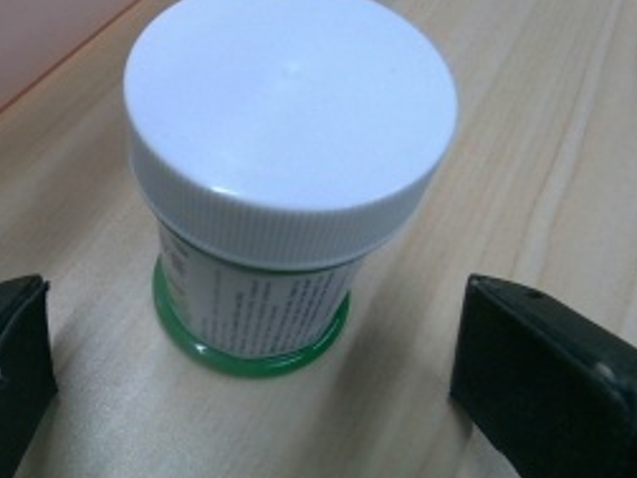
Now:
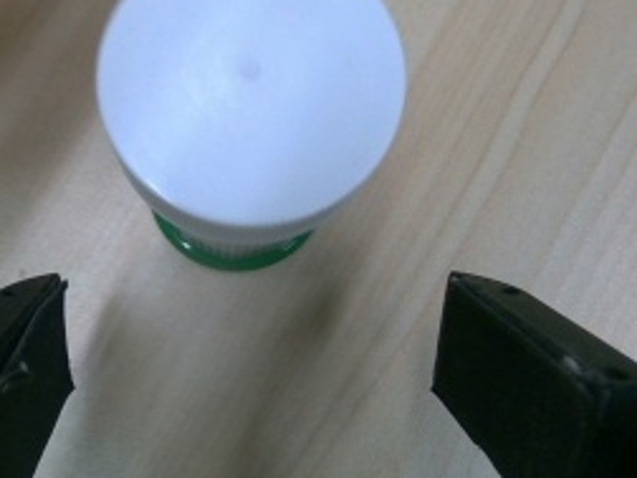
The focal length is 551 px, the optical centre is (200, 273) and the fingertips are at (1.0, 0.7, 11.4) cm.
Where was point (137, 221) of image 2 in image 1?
[138, 320]
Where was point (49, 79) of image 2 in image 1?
[59, 181]
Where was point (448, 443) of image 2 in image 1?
out of view
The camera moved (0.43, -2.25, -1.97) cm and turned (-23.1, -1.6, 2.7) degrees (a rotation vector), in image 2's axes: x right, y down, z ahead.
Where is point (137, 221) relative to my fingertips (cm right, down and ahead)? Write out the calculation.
In image 1: (138, 320)
Lens distortion: small
Without the rotation = (138, 320) rotated by (23.1, 1.6, -2.7) degrees = (148, 95)
Shift in y = 95 − 221 = -126 px
Pixels from centre = 95 − 273 = -178 px
Depth = (focal length × move down − pixels from centre × move ahead) ÷ shift = (551 × (-2.25) − (-178) × (-1.97)) ÷ (-126) = (-1239.75 − 350.66) ÷ (-126) = -1590.41 ÷ (-126) = 12.6 cm
Right of the camera = (x − centre x) × depth ÷ focal length = (137 − 200) × 12.6 ÷ 551 = -1.4 cm
Down from the camera = (y − centre y) × depth ÷ focal length = (221 − 273) × 12.6 ÷ 551 = -1.2 cm
Offset = (right, down, depth) − fingertips = (-1.4, -1.2, 12.6) − (1.0, 0.7, 11.4) = (-2.4, -1.9, 1.2) cm
Between the fingers? no
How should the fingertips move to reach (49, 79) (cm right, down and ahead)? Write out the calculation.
In image 1: (59, 181)
Lens distortion: small
Without the rotation = (59, 181) rotated by (23.1, 1.6, -2.7) degrees = (43, -69)
Shift in y = -69 − 79 = -148 px
Pixels from centre = -69 − 273 = -342 px
Depth = (focal length × move down − pixels from centre × move ahead) ÷ shift = (551 × (-2.25) − (-342) × (-1.97)) ÷ (-148) = (-1239.75 − 673.74) ÷ (-148) = -1913.49 ÷ (-148) = 12.9 cm
Right of the camera = (x − centre x) × depth ÷ focal length = (49 − 200) × 12.9 ÷ 551 = -3.5 cm
Down from the camera = (y − centre y) × depth ÷ focal length = (79 − 273) × 12.9 ÷ 551 = -4.5 cm
Offset = (right, down, depth) − fingertips = (-3.5, -4.5, 12.9) − (1.0, 0.7, 11.4) = (-4.5, -5.2, 1.5) cm
Between the fingers? no
